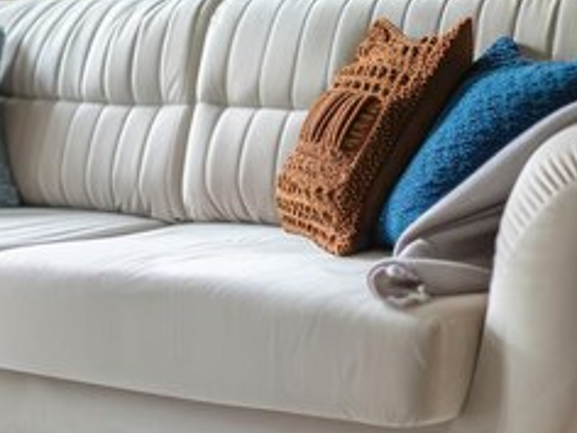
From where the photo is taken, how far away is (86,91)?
3412 mm

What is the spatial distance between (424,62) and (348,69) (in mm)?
196

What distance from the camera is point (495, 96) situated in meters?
2.58

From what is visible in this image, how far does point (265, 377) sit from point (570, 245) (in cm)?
46

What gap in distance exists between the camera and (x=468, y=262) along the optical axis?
243cm

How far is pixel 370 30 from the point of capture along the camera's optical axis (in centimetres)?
301

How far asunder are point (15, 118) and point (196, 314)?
1.15m

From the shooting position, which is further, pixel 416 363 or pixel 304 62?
pixel 304 62

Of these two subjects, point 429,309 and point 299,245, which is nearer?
point 429,309

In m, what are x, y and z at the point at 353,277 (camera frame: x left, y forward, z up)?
(-0.09, 2.44, -0.08)

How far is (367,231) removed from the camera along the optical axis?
2715 millimetres

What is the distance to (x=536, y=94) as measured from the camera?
2538 mm

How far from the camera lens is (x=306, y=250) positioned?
273 cm

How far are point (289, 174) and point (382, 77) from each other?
0.76 feet

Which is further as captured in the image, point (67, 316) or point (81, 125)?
point (81, 125)

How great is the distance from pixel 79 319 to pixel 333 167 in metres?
0.46

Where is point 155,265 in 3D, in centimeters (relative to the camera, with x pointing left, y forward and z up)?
(19, 257, -7)

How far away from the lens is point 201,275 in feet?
8.16

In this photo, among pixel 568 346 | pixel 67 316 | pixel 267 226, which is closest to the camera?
pixel 568 346

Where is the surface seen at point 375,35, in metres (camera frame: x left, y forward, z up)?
(-0.14, 2.94, 0.30)

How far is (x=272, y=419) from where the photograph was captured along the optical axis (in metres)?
2.44

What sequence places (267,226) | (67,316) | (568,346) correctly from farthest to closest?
(267,226) > (67,316) > (568,346)

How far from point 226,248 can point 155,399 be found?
0.31 m
